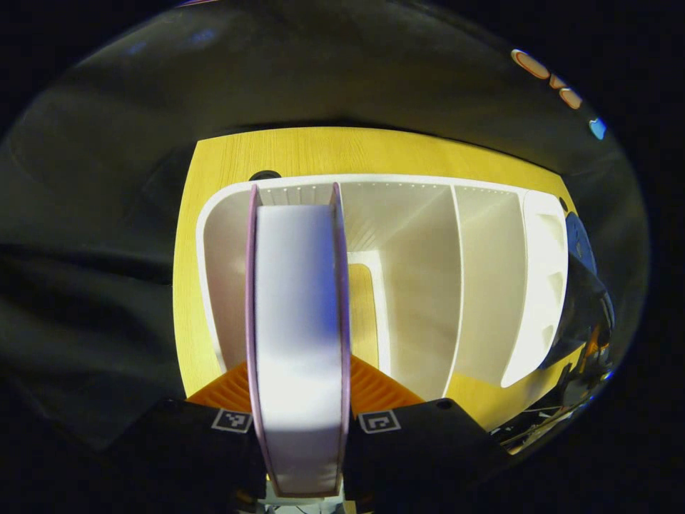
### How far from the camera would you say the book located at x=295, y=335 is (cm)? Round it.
~8 centimeters

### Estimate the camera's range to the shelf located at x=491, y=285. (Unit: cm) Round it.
~21 centimeters

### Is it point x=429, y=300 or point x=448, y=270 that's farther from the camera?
point x=429, y=300

